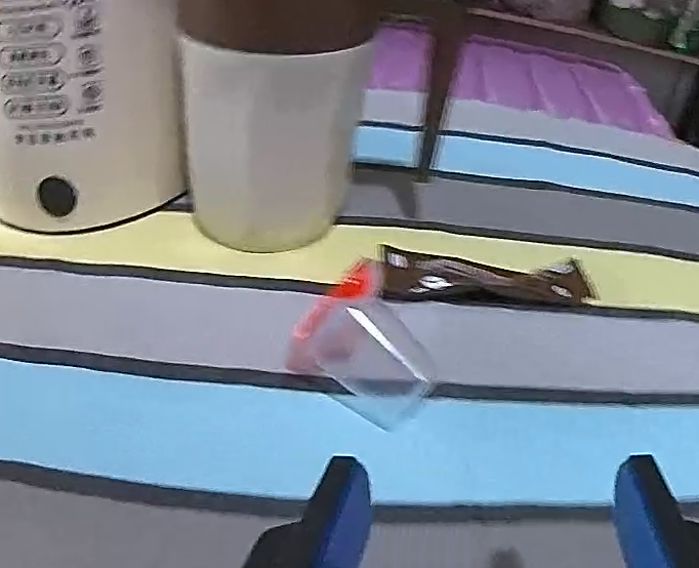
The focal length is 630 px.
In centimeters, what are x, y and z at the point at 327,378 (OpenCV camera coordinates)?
(-0.9, 3.4, 22.9)

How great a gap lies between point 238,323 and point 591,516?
0.150 metres

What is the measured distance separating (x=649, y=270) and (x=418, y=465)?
0.569 feet

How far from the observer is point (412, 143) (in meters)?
0.369

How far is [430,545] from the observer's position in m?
0.180

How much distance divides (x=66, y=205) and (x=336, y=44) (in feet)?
0.482

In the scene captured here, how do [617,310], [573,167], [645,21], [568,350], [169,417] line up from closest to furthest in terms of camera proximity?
1. [169,417]
2. [568,350]
3. [617,310]
4. [573,167]
5. [645,21]

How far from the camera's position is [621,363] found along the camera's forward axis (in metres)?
0.243

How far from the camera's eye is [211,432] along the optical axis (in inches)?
8.21

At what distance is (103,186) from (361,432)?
6.48 inches

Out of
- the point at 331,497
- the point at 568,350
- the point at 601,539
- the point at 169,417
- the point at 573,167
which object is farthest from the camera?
the point at 573,167

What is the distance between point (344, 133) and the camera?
0.260m

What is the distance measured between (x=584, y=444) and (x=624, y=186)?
20.7 cm

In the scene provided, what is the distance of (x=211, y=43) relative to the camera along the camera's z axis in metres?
0.218

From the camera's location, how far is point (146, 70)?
0.251m

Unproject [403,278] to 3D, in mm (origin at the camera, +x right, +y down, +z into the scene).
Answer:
(22, -2, 261)

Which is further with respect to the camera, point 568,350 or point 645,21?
point 645,21

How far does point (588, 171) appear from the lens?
14.37 inches

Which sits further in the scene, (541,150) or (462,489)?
(541,150)

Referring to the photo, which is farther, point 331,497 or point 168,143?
point 168,143

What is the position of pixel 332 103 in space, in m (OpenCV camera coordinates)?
(-0.008, -0.070, 0.240)

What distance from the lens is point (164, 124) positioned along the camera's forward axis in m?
0.273

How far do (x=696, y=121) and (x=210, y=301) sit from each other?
1.271m
